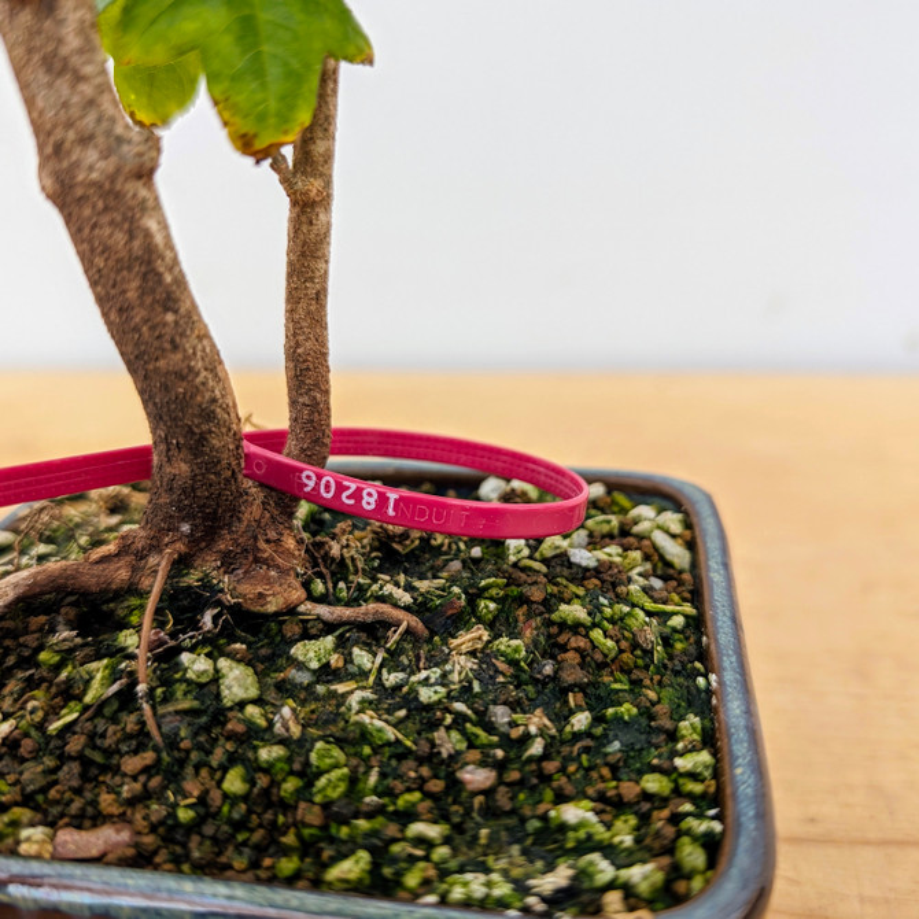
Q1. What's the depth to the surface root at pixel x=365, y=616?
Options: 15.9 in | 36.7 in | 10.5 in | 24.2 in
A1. 10.5 in

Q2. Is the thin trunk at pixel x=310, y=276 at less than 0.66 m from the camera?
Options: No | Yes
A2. Yes

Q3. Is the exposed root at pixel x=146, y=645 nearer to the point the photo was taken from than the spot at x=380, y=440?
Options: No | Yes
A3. Yes

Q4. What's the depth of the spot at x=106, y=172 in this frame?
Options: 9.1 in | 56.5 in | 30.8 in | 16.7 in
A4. 9.1 in

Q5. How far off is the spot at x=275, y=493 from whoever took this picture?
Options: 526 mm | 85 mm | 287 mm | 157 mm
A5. 287 mm

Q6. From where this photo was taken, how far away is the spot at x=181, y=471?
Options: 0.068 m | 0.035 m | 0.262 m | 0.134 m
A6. 0.262 m

